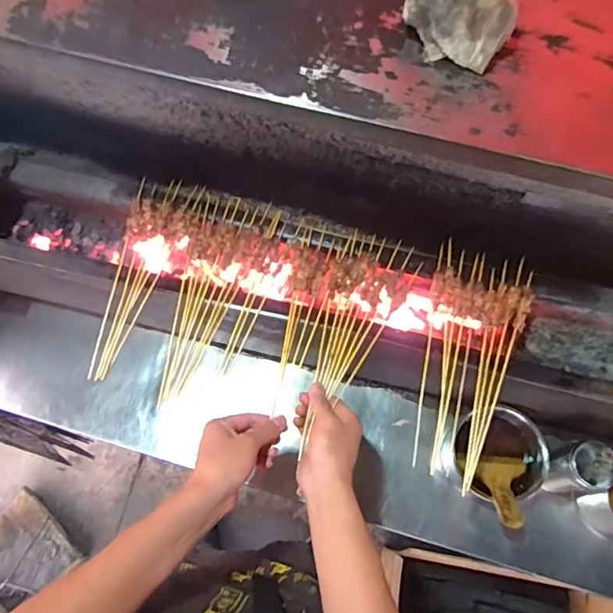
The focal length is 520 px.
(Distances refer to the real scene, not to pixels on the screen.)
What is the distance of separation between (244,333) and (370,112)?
0.31m

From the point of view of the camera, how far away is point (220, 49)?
0.59m

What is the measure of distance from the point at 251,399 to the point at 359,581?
47.8 centimetres

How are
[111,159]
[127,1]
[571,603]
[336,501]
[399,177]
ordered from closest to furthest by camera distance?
[336,501] → [127,1] → [399,177] → [111,159] → [571,603]

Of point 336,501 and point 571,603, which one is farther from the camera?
point 571,603

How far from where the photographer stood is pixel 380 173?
0.80 m

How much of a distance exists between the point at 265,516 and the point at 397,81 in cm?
120.9

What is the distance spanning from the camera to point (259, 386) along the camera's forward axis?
0.96 metres

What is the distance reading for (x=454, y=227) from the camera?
2.657 feet

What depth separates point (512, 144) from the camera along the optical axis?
0.56 meters

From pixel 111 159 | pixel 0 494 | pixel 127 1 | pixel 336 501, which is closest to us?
pixel 336 501

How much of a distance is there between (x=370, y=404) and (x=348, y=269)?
0.26 meters

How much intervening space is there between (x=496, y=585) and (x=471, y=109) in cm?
123.5

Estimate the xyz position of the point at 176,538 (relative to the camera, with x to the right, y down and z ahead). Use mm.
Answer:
(-126, 226, 497)

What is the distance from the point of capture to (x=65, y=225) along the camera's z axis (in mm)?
819

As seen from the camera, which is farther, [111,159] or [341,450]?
[111,159]

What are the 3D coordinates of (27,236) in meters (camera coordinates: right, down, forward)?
(-0.434, -0.108, 0.800)

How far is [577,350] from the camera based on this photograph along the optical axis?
0.76 metres

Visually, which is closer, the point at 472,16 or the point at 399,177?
the point at 472,16

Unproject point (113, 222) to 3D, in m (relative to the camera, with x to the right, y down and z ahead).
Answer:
(-0.311, -0.135, 0.833)

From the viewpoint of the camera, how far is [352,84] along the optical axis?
58.2 centimetres

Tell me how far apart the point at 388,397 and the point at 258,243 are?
0.34 m

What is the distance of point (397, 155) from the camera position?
0.74 metres
